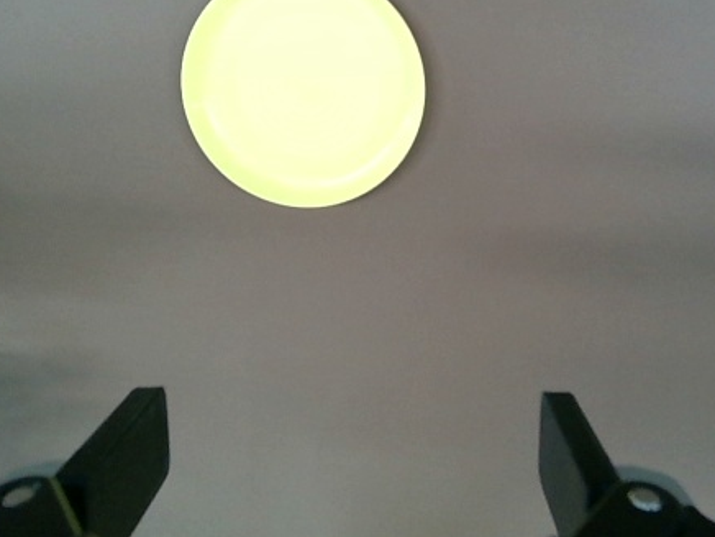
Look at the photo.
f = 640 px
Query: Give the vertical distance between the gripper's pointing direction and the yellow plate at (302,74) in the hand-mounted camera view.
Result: 0.100 meters up
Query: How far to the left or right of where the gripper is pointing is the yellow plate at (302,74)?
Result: 0.063 meters left
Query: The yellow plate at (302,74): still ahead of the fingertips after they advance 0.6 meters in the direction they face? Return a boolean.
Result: false
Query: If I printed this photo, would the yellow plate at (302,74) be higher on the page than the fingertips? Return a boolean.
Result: true
